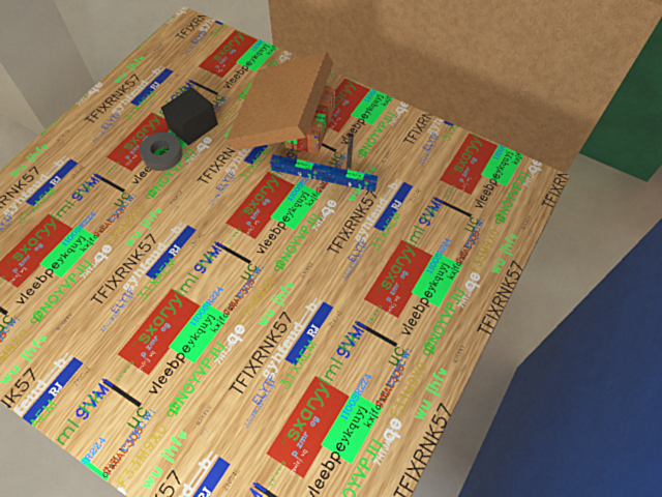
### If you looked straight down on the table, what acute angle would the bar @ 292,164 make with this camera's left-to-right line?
14°.

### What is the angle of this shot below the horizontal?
61°.

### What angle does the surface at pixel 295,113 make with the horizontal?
29°.

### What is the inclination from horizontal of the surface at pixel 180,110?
0°.

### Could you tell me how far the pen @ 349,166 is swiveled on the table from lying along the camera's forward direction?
4°.

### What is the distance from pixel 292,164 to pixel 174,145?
21 centimeters.

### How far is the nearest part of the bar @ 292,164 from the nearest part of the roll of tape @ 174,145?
16 centimeters.

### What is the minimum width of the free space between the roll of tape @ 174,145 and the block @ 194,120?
1 centimeter.

